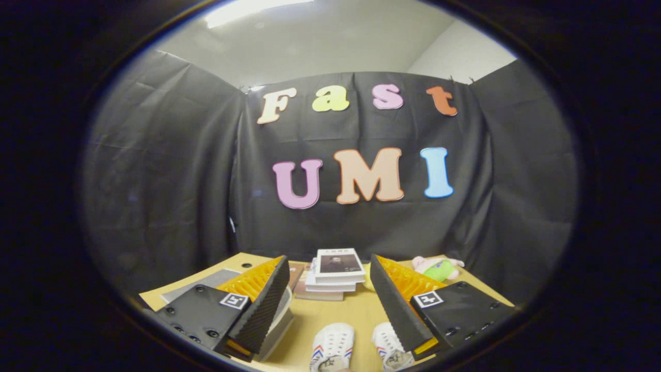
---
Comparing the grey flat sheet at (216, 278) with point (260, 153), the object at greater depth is point (260, 153).
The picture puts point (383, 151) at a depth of thirty-four inches.
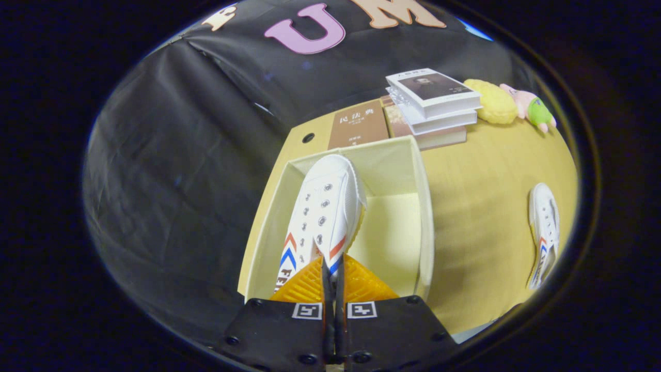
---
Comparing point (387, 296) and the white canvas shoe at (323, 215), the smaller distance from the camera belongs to point (387, 296).
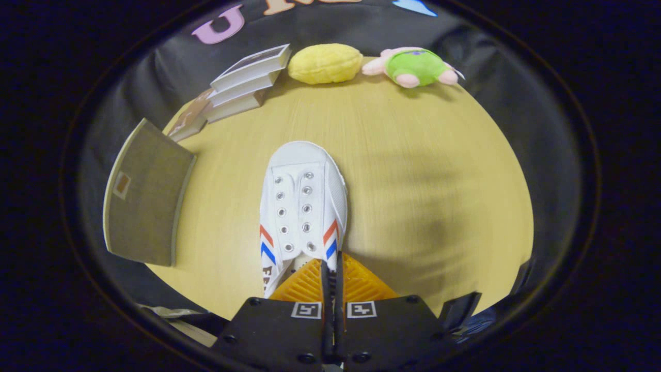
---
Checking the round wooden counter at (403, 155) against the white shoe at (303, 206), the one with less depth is the white shoe.
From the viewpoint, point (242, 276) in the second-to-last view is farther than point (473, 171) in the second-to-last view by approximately seven inches.
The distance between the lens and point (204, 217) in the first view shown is thirty inches.
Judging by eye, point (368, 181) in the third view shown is eight inches from the camera.
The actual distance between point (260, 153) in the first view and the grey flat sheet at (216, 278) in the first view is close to thirty-six inches.
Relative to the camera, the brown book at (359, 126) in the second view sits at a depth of seventeen inches.
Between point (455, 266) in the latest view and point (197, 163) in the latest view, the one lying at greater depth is point (197, 163) in the latest view.
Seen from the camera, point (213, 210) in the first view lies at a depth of thirty-three inches.
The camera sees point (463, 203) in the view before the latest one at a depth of ten inches.
